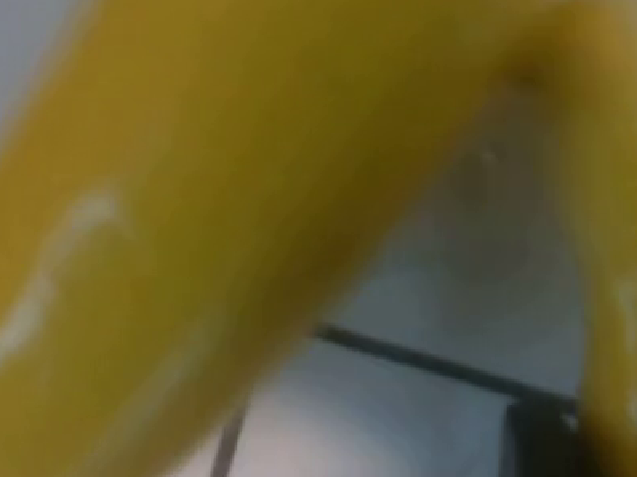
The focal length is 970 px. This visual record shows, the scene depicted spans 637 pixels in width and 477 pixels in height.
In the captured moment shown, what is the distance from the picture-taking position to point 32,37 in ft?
0.479

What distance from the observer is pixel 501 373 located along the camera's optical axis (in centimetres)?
15.2

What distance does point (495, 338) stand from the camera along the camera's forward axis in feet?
0.493

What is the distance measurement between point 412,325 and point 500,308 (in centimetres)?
1.4

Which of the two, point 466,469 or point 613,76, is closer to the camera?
point 613,76

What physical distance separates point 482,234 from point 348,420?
0.038 meters

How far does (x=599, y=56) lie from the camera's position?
4.87 inches

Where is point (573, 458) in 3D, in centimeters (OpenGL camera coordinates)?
(2.6, -2.3, -9.8)

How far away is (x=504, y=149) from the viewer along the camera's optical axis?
141 millimetres

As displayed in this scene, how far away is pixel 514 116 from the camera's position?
5.51 inches

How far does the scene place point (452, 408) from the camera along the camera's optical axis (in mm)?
155

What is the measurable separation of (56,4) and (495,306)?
0.078 meters

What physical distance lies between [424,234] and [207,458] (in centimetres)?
5.4

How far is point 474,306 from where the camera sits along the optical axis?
0.490ft

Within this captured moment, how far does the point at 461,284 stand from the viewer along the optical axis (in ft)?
0.487

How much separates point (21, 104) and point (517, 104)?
74 mm

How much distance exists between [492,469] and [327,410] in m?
0.029

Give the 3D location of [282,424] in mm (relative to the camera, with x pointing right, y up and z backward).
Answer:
(-6, -31, -160)

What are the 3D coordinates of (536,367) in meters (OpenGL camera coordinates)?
(0.034, -0.020, -0.150)

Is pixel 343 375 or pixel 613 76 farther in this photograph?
pixel 343 375
